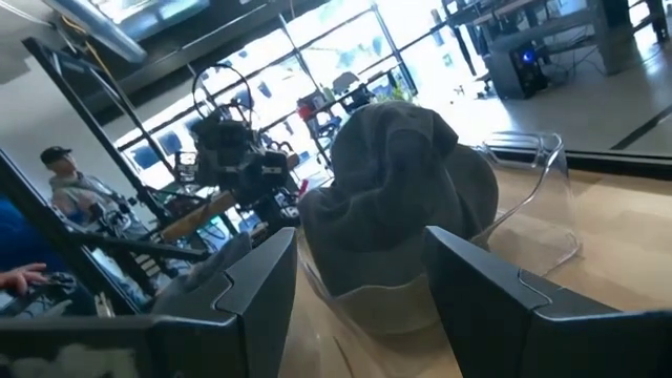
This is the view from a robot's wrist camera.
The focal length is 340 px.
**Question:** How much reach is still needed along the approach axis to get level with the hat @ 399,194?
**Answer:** Roughly 170 millimeters.

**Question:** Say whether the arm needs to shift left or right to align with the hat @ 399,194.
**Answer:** right

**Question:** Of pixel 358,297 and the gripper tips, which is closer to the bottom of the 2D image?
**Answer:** Pixel 358,297.

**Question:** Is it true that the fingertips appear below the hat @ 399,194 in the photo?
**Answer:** Yes.

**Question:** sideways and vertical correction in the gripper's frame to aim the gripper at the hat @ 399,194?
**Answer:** Right by 42 millimeters, down by 48 millimeters.

